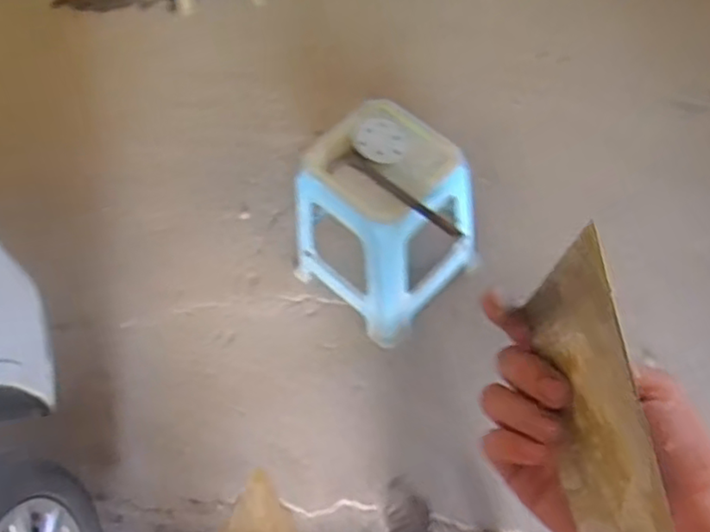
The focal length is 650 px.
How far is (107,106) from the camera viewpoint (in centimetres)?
224.5

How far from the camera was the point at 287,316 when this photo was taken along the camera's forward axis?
1.766 metres

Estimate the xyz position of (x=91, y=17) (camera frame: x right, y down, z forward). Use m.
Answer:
(-1.031, -0.974, 2.577)

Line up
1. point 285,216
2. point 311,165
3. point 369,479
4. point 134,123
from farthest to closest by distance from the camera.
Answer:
point 134,123, point 285,216, point 369,479, point 311,165

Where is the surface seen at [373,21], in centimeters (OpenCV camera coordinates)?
(6.5, -86.7, 231.5)

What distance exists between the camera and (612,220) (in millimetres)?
2228

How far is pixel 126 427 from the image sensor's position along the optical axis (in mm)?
1630

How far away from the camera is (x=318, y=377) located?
1687 mm

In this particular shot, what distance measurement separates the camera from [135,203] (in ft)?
6.727

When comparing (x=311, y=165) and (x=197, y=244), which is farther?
(x=197, y=244)

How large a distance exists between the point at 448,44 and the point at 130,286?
1.332 m

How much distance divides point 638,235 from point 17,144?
2.068 metres

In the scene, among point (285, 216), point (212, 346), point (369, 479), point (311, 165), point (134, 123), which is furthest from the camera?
point (134, 123)

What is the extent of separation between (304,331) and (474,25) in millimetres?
1231

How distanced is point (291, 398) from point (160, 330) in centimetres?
41.2

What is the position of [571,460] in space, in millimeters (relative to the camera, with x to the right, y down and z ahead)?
(109, 97, 323)

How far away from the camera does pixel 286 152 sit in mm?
2073

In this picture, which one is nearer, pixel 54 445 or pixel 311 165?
pixel 311 165

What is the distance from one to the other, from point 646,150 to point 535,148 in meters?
0.371

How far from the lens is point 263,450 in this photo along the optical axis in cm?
157.3

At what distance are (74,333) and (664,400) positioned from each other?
1.711 m

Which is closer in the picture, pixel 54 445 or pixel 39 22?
pixel 54 445

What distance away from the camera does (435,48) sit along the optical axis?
7.450 feet
